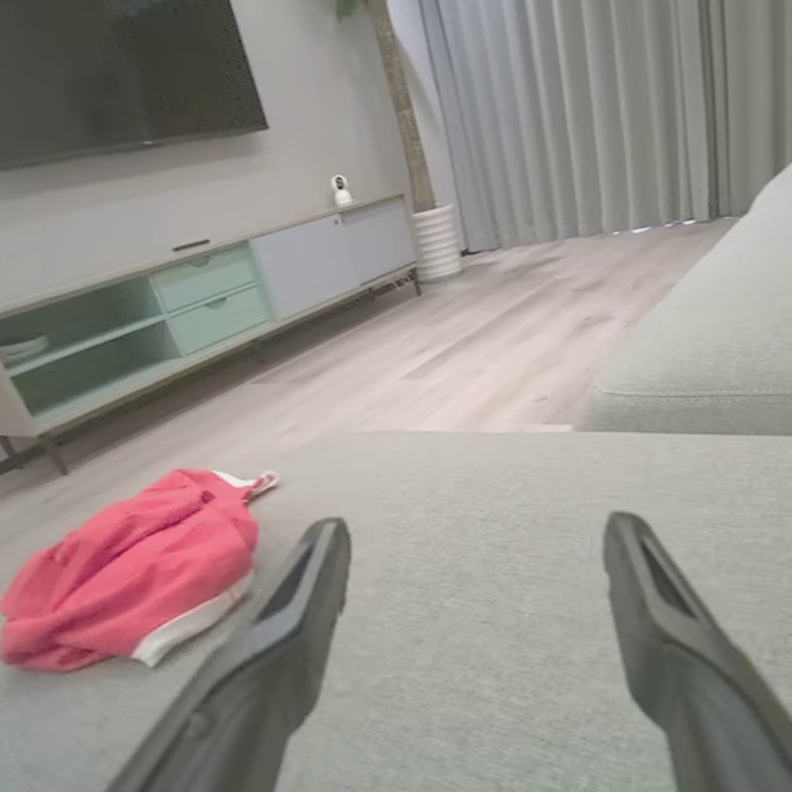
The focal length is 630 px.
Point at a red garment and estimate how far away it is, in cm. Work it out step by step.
Location: (140, 568)
Opposite edges: (11, 664), (248, 508)
Span in the image = √((248 − 11)² + (664 − 508)²) = 284 px
Actual span ≈ 15.0 cm
Depth = focal length × actual span ÷ span in the image = 630 × 15.0 ÷ 284 = 33.3 cm
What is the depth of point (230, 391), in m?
2.35
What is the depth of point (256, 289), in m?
2.41
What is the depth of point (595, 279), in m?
2.64
